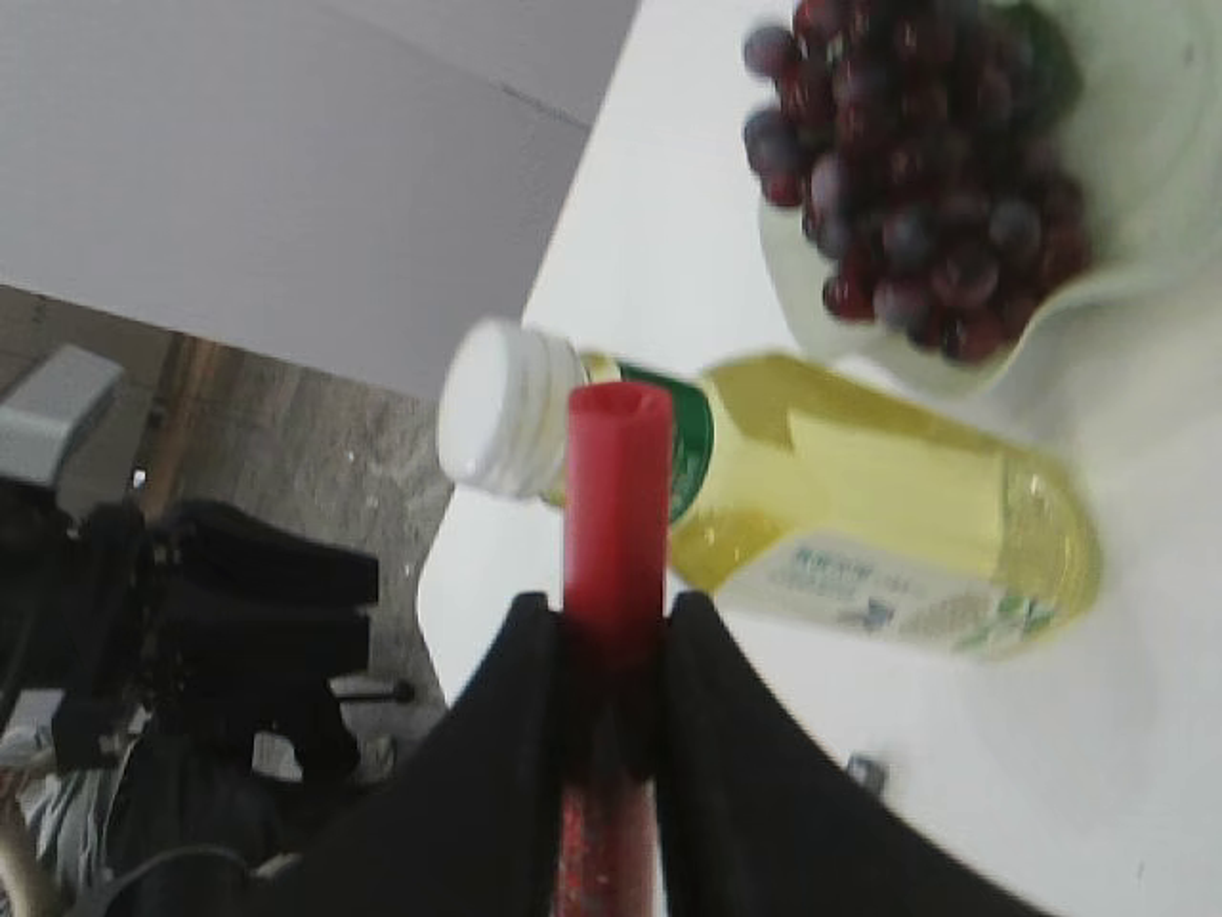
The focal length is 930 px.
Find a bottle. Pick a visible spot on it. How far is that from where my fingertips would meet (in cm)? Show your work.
Where the fingertips would meet: at (606, 619), depth ≈ 12.1 cm
Bottle: at (833, 505), depth ≈ 23.9 cm
Forward = object depth - fingertip depth = 23.9 - 12.1 = 11.8 cm
Right of the fingertips ≈ 5.7 cm
Down from the fingertips ≈ -0.4 cm
Total distance = √(forward² + right² + down²) = √(11.8² + 5.7² + (-0.4)²) = 13.1 cm
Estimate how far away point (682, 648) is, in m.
0.100
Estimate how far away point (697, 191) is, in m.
0.553
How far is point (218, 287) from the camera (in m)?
1.180
